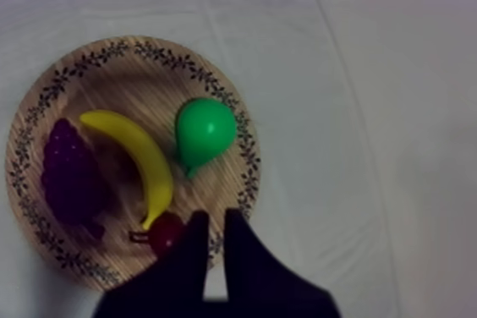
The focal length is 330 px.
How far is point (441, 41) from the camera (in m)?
0.360
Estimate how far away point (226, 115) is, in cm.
34.8
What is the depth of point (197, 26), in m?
0.396
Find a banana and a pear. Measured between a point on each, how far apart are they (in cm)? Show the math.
Banana: at (143, 161), depth ≈ 33.9 cm
Pear: at (205, 130), depth ≈ 34.2 cm
Difference across the image ≈ 7.4 cm
Depth difference = 34.2 - 33.9 = 0.3 cm
Distance = √(difference across the image² + depth difference²) = √(7.4² + 0.3²) = 7.4 cm
